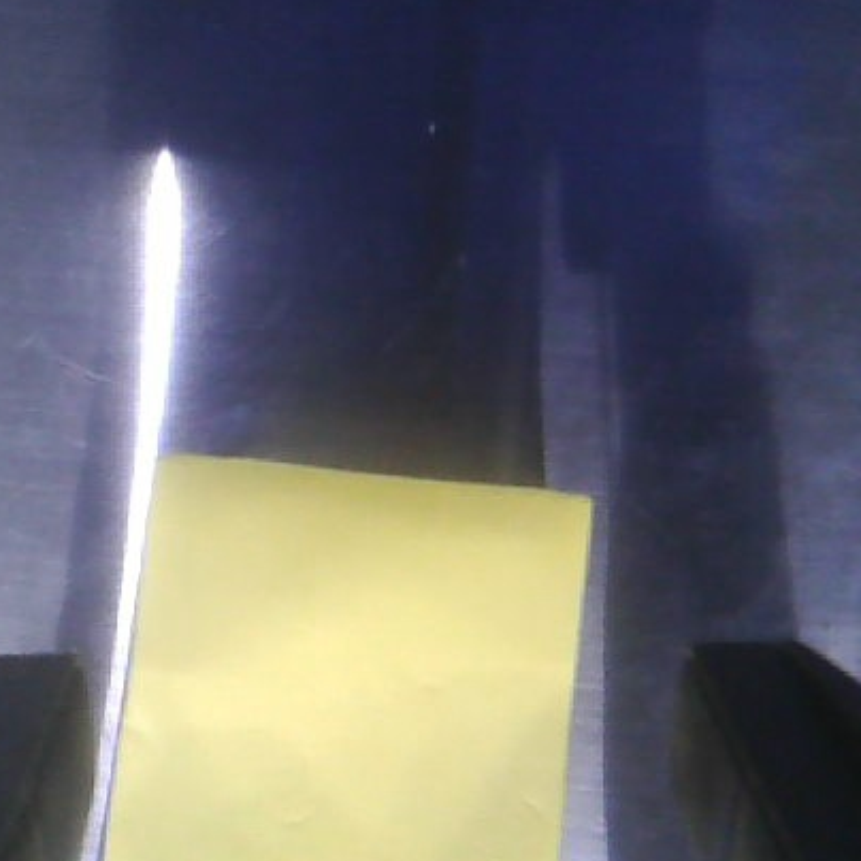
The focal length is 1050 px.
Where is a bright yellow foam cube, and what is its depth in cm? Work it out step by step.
Pixel: (352, 702)
Edges: (128, 686), (569, 730)
Apparent span = √((569 - 128)² + (730 - 686)²) = 443 px
True span ≈ 6.0 cm
Depth = focal length × true span / apparent span = 1050 × 6.0 / 443 = 14.2 cm
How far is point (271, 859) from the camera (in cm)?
14.3
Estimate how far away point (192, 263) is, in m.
0.21
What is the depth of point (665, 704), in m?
0.20
